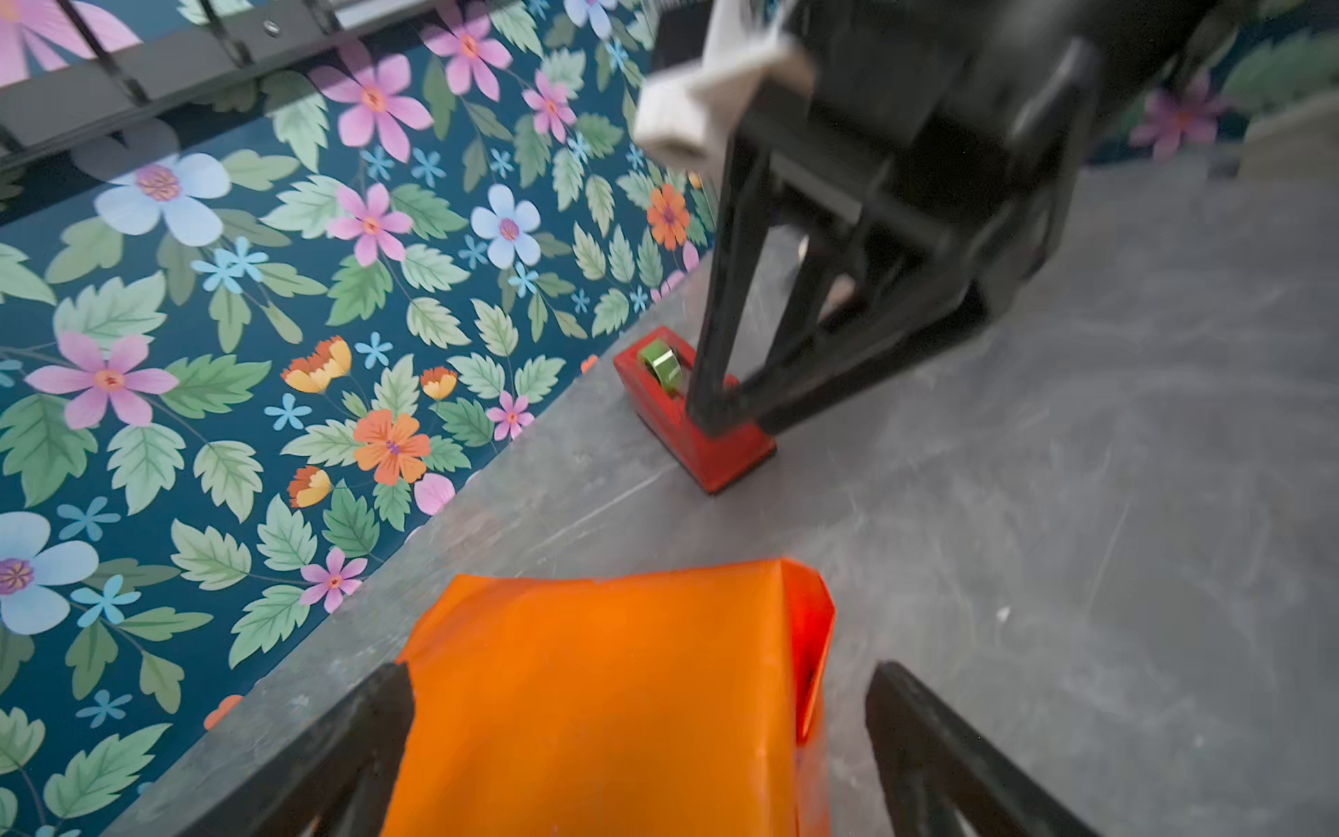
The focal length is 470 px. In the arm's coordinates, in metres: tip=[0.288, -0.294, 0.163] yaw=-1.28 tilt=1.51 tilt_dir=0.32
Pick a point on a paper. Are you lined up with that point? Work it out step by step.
Paper: at (601, 688)
Where the gripper would land, going straight down: below the picture
Gap right in the picture ≈ -0.046 m
Gap up in the picture ≈ 0.050 m
Picture right, in the arm's axes = (cos(yaw), sin(yaw)) = (cos(-1.28), sin(-1.28)) = (0.287, -0.958)
Picture up, in the arm's axes = (-sin(yaw), cos(yaw)) = (0.958, 0.287)
Move = gap right × picture right + gap up × picture up = -0.046 × (0.287, -0.958) + 0.050 × (0.958, 0.287) = (0.035, 0.058) m
Goal = tip + move = (0.288, -0.294) + (0.035, 0.058) = (0.323, -0.236) m
Distance to move = √(0.035² + 0.058²) = 0.068 m
Lined up (within 0.02 m)? 0.068 ≥ 0.02, so no
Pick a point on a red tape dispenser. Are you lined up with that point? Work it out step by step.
Red tape dispenser: at (723, 458)
Where the gripper would land, going straight down: below the picture
Gap right in the picture ≈ 0.014 m
Gap up in the picture ≈ 0.215 m
Picture right, in the arm's axes = (cos(yaw), sin(yaw)) = (cos(-1.28), sin(-1.28)) = (0.287, -0.958)
Picture up, in the arm's axes = (-sin(yaw), cos(yaw)) = (0.958, 0.287)
Move = gap right × picture right + gap up × picture up = 0.014 × (0.287, -0.958) + 0.215 × (0.958, 0.287) = (0.210, 0.048) m
Goal = tip + move = (0.288, -0.294) + (0.210, 0.048) = (0.498, -0.246) m
Distance to move = √(0.210² + 0.048²) = 0.215 m
Lined up (within 0.02 m)? 0.215 ≥ 0.02, so no
